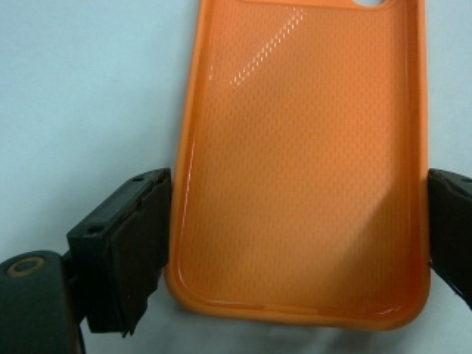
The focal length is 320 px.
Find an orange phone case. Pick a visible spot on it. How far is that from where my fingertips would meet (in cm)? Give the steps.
Where the fingertips would meet: at (294, 198), depth ≈ 11.4 cm
Orange phone case: at (300, 201), depth ≈ 9.4 cm
Forward = object depth − fingertip depth = 9.4 − 11.4 = -2.0 cm
Right of the fingertips ≈ 0.0 cm
Down from the fingertips ≈ 0.0 cm
Straight-line distance = √(forward² + right² + down²) = √((-2.0)² + 0.0² + 0.0²) = 2.0 cm
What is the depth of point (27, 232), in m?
0.104
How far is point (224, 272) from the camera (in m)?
0.090
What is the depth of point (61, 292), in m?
0.052
